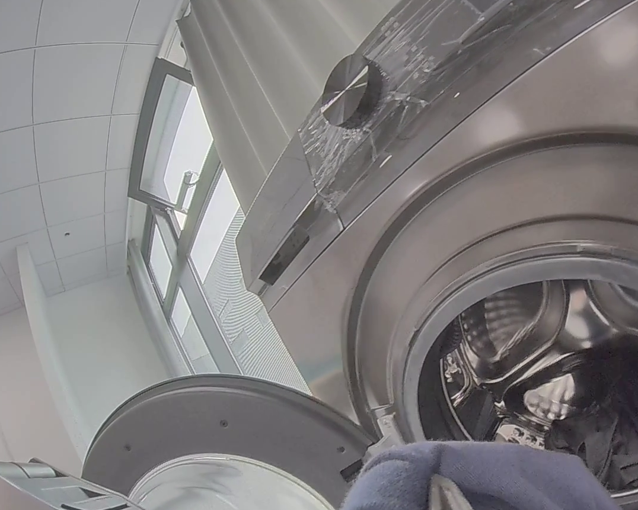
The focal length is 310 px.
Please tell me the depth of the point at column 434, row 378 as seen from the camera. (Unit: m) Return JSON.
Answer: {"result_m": 0.277}
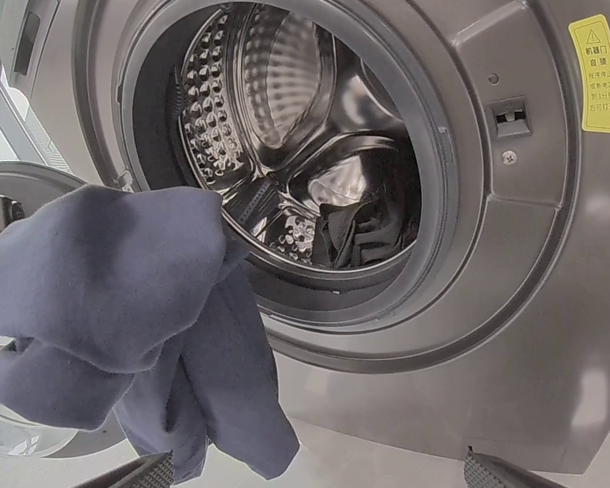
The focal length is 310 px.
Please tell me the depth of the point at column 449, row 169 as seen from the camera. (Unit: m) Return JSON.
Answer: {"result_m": 0.172}
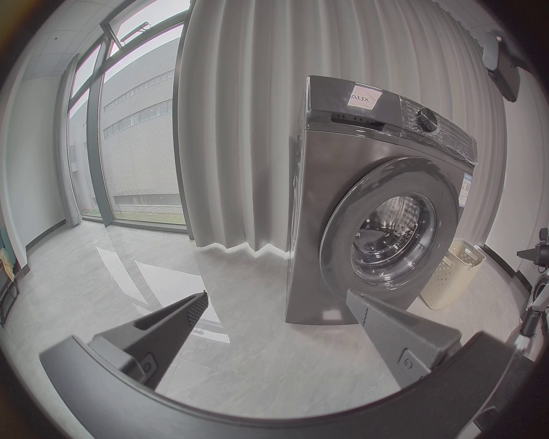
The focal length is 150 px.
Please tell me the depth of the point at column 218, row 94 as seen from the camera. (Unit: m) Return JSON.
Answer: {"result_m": 0.621}
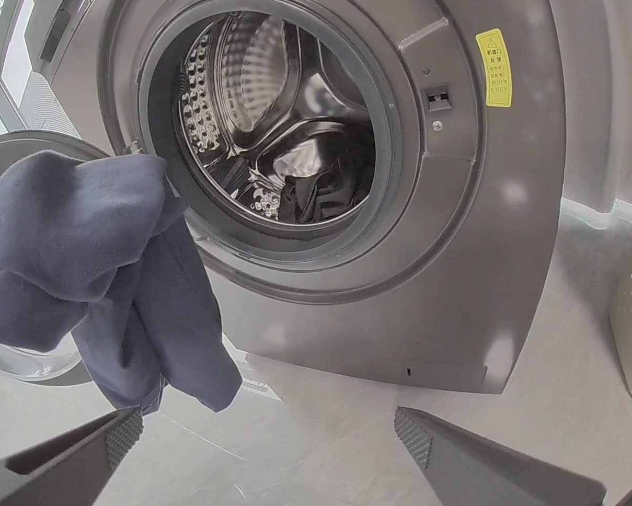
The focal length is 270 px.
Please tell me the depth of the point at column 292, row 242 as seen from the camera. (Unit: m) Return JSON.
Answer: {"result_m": 0.388}
